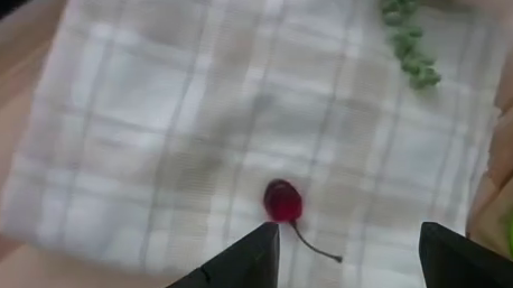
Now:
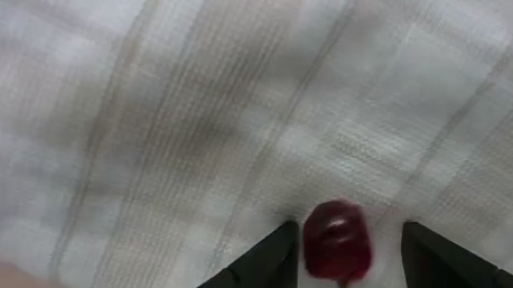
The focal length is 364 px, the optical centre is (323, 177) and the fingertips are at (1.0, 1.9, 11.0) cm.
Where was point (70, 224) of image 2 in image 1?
[148, 226]
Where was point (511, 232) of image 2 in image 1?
[370, 175]
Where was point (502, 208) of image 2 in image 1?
[362, 164]
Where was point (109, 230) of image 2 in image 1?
[168, 227]
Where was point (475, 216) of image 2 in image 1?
[351, 172]
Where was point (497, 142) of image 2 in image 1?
[345, 133]
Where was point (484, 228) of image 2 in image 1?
[357, 177]
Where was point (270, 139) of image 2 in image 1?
[240, 160]
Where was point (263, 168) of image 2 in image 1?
[240, 175]
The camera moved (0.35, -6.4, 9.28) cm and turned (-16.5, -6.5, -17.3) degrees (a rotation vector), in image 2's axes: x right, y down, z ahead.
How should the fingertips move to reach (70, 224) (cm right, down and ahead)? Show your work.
Same point in image 1: (148, 226)
Lens distortion: small
Without the rotation = (148, 226) rotated by (16.5, 6.5, 17.3) degrees = (202, 75)
Shift in y = 75 − 224 = -149 px
Pixels from centre = 75 − 177 = -102 px
Depth = (focal length × move down − pixels from centre × move ahead) ÷ shift = (364 × (-6.4) − (-102) × 9.28) ÷ (-149) = (-2329.6 − (-946.56)) ÷ (-149) = -1383.04 ÷ (-149) = 9.3 cm
Right of the camera = (x − centre x) × depth ÷ focal length = (70 − 323) × 9.3 ÷ 364 = -6.5 cm
Down from the camera = (y − centre y) × depth ÷ focal length = (224 − 177) × 9.3 ÷ 364 = 1.2 cm
From the fingertips = (right, down, depth) − fingertips = (-6.5, 1.2, 9.3) − (1.0, 1.9, 11.0) = (-7.5, -0.7, -1.7) cm
If I closed now, would that point be between the fingertips? no
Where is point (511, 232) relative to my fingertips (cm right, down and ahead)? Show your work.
Same point in image 1: (370, 175)
Lens distortion: small
Without the rotation = (370, 175) rotated by (16.5, 6.5, 17.3) degrees = (430, 89)
Shift in y = 89 − 232 = -143 px
Pixels from centre = 89 − 177 = -88 px
Depth = (focal length × move down − pixels from centre × move ahead) ÷ shift = (364 × (-6.4) − (-88) × 9.28) ÷ (-143) = (-2329.6 − (-816.64)) ÷ (-143) = -1512.96 ÷ (-143) = 10.6 cm
Right of the camera = (x − centre x) × depth ÷ focal length = (511 − 323) × 10.6 ÷ 364 = 5.5 cm
Down from the camera = (y − centre y) × depth ÷ focal length = (232 − 177) × 10.6 ÷ 364 = 1.6 cm
From the fingertips = (right, down, depth) − fingertips = (5.5, 1.6, 10.6) − (1.0, 1.9, 11.0) = (4.5, -0.3, -0.4) cm
If I closed now, would that point be between the fingertips? maybe
